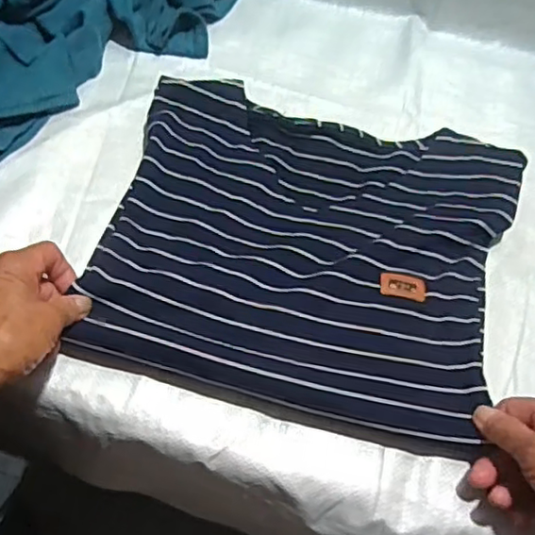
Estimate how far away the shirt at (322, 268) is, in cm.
49.4
